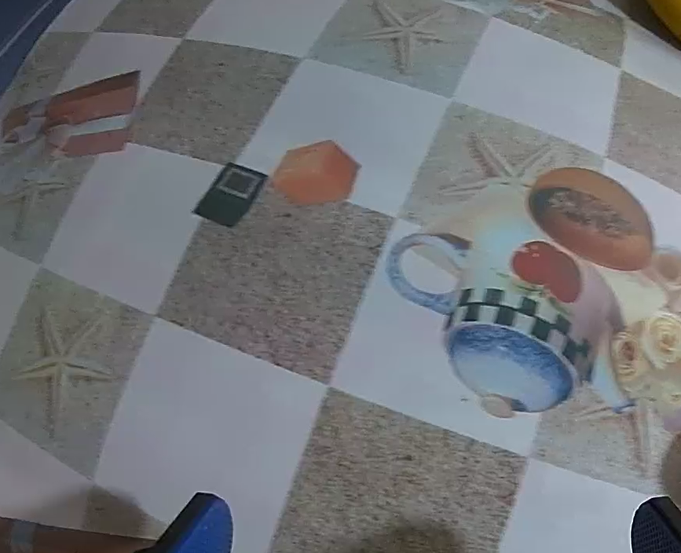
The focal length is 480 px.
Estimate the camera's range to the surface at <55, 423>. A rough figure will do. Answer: 6 inches
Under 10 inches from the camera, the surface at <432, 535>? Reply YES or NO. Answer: YES
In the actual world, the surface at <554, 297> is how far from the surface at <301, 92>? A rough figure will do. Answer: 5 inches
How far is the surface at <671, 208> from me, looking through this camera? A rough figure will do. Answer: 6 inches
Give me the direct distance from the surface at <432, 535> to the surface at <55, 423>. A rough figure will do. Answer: 5 inches
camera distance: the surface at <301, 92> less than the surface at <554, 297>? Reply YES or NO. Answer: NO
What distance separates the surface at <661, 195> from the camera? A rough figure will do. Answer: 6 inches
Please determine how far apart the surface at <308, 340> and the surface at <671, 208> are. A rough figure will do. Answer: 6 inches
